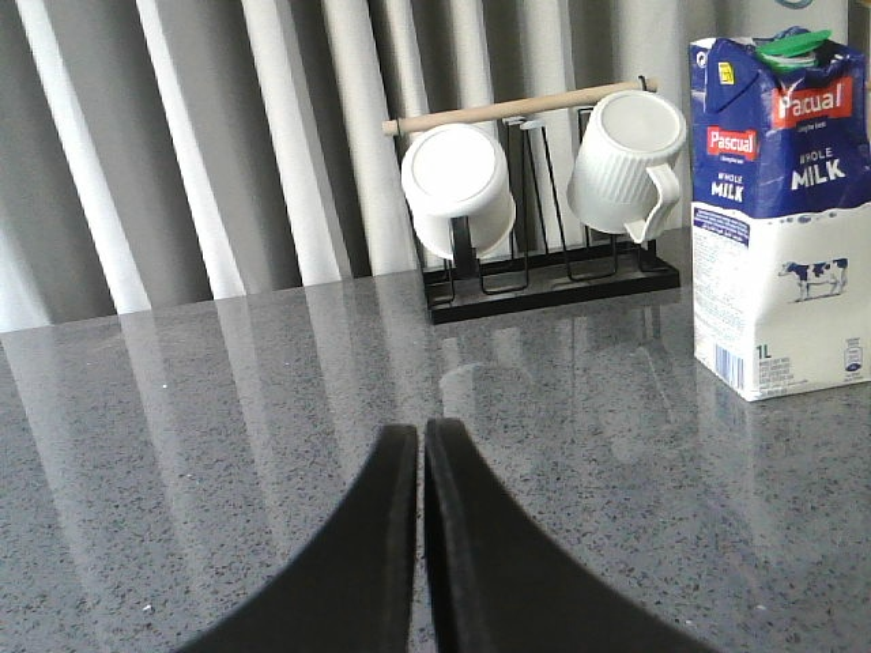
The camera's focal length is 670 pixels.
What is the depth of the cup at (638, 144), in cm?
53.7
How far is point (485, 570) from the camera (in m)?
0.07
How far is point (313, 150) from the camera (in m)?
0.73
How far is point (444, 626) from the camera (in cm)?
7.7
